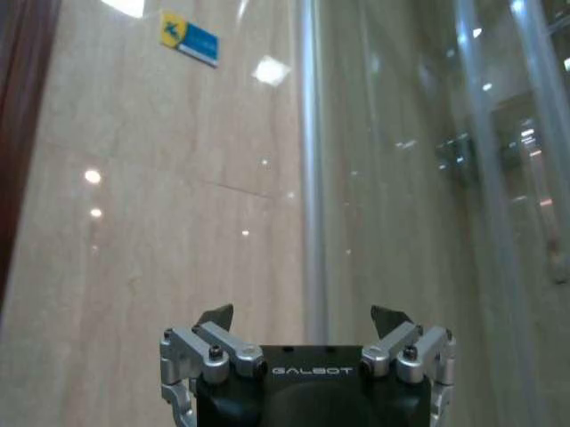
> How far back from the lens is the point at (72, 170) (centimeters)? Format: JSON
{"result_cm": 48.1}
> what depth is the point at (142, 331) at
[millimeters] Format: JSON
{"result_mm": 493}
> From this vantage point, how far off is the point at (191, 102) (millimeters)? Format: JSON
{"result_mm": 622}
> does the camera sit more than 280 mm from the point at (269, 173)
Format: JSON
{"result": true}
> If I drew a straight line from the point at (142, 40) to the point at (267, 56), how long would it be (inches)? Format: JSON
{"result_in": 11.9}
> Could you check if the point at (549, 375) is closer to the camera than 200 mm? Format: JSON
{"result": false}
